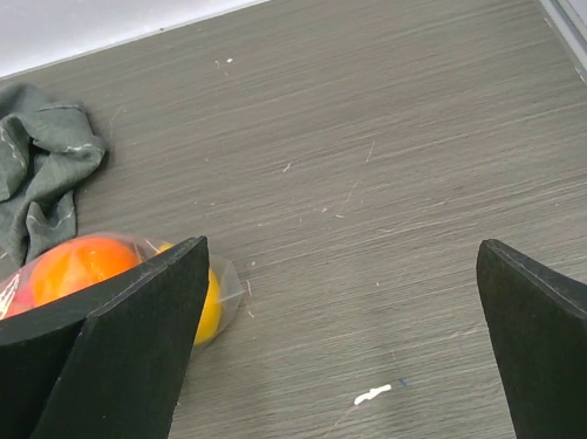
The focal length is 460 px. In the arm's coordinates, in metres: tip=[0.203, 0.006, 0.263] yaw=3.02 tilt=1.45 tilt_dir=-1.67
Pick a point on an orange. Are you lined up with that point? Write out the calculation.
Orange: pixel (84, 261)
Going straight down, the gripper lands at: (413, 388)
Error right in the picture ≈ -0.212 m
Error up in the picture ≈ 0.067 m
Picture right, in the arm's axes = (cos(yaw), sin(yaw)) = (cos(3.02), sin(3.02)) = (-0.993, 0.121)
Picture up, in the arm's axes = (-sin(yaw), cos(yaw)) = (-0.121, -0.993)
Move = error right × picture right + error up × picture up = -0.212 × (-0.993, 0.121) + 0.067 × (-0.121, -0.993) = (0.202, -0.092) m
Goal = tip + move = (0.203, 0.006) + (0.202, -0.092) = (0.405, -0.086) m
Distance to move = √(0.202² + (-0.092)²) = 0.222 m
Lined up (within 0.02 m)? 0.222 ≥ 0.02, so no
